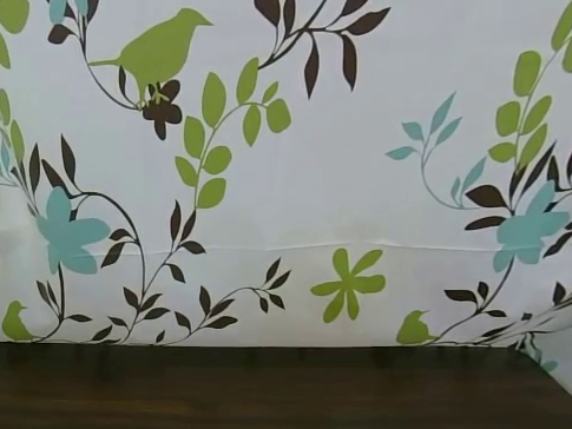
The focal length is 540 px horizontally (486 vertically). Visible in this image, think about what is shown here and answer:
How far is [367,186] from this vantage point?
2.255ft

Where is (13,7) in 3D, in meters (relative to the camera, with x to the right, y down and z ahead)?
(-0.241, -0.209, 0.474)

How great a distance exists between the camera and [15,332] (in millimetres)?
695

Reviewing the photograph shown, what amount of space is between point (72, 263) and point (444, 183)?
1.454ft

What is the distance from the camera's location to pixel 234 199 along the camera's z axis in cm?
63.8

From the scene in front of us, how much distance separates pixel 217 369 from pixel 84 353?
215 mm

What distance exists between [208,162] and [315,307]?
29.8 centimetres

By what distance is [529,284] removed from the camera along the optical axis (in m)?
0.83

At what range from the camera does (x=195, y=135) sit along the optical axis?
1.929 ft

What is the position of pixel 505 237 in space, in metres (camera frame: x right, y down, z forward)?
(0.260, 0.038, 0.769)

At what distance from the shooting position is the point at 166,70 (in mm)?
550

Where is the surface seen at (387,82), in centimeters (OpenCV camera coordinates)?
(9.6, -14.6, 63.2)

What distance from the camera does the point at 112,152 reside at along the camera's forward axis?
1.836ft

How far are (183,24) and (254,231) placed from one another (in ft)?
0.86

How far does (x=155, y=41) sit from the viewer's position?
534 millimetres

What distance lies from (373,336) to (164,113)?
0.50 m

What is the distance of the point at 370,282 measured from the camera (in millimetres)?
777
